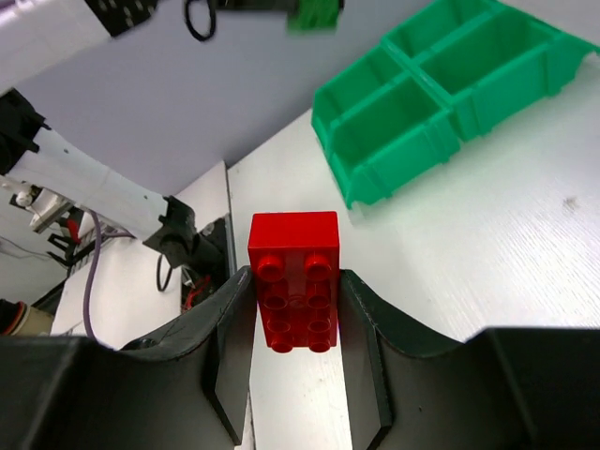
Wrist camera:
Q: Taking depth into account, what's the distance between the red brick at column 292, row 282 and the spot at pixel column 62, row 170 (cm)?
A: The segment joining the red brick at column 292, row 282 and the spot at pixel column 62, row 170 has a length of 44.5 centimetres.
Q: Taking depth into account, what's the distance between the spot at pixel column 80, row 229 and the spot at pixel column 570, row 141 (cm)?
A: The segment joining the spot at pixel column 80, row 229 and the spot at pixel column 570, row 141 has a length of 124.6 centimetres.
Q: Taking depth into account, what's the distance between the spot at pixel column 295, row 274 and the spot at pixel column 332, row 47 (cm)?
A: The segment joining the spot at pixel column 295, row 274 and the spot at pixel column 332, row 47 has a length of 70.3 centimetres.
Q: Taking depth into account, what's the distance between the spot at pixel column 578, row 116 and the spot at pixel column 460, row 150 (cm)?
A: The segment joining the spot at pixel column 578, row 116 and the spot at pixel column 460, row 150 has a length of 13.1 centimetres.
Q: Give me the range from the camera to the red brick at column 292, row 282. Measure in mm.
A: The range from the camera to the red brick at column 292, row 282 is 135 millimetres.
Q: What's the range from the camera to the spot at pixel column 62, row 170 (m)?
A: The range from the camera to the spot at pixel column 62, row 170 is 0.459 metres.
